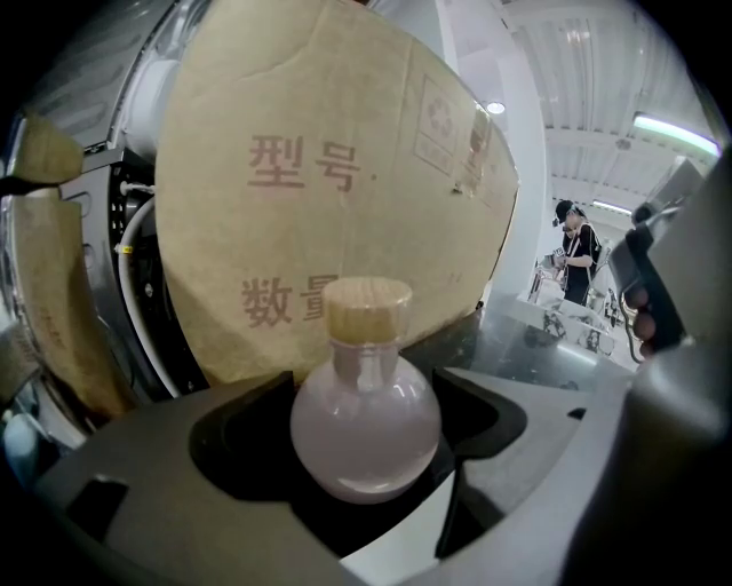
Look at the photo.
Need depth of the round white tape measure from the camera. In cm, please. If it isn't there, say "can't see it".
can't see it

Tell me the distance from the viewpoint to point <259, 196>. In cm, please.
6.6

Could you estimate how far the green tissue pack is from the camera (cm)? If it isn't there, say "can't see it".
can't see it

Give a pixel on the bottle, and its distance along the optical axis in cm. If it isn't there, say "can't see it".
<364, 429>, 6.5 centimetres

